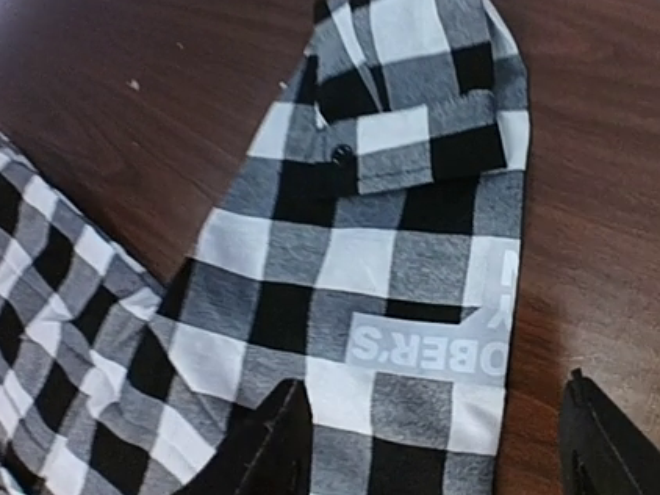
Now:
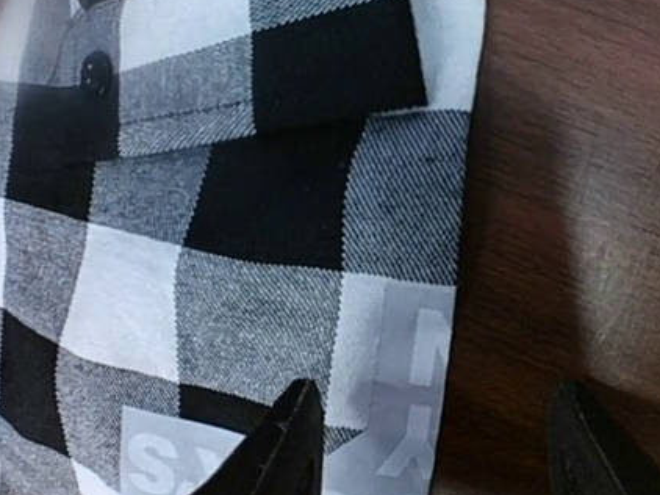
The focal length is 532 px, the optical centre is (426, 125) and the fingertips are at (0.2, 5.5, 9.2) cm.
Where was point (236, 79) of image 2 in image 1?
[422, 158]
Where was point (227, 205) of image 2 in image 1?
[417, 211]
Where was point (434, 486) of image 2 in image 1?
[512, 333]
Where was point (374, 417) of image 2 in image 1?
[485, 300]
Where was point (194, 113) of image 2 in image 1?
[401, 173]
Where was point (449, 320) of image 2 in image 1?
[518, 255]
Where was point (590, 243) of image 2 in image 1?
[577, 223]
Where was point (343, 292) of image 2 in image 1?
[472, 245]
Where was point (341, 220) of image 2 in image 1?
[472, 214]
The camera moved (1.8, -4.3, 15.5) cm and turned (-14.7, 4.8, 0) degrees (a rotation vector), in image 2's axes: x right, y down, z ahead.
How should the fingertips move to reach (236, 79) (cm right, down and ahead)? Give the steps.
Match in image 1: (422, 158)
Lens distortion: small
Corrected for the turn = (422, 158) rotated by (14.7, -4.8, 0) degrees = (377, 20)
Parallax in x = 377 - 236 = 141 px
Pixels from centre = 377 - 426 = -49 px
Depth = (focal length * move right - pixels from centre * move ahead) / parallax = (532 * 1.8 - (-49) * 15.5) / 141 = (957.6 - (-759.5)) / 141 = 1717.1 / 141 = 12.2 cm
Right of the camera: about -4.6 cm
Down from the camera: about -1.1 cm
Offset = (right, down, depth) - fingertips = (-4.6, -1.1, 12.2) - (0.2, 5.5, 9.2) = (-4.8, -6.6, 3.0) cm
Between the fingers? no
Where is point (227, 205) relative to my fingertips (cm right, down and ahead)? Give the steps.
Match in image 1: (417, 211)
Lens distortion: too large to triangulate
Depth by eye: about 11.1 cm
Right of the camera: about -4.4 cm
Down from the camera: about 1.8 cm
Offset = (right, down, depth) - fingertips = (-4.4, 1.8, 11.1) - (0.2, 5.5, 9.2) = (-4.6, -3.7, 1.9) cm
Between the fingers? no
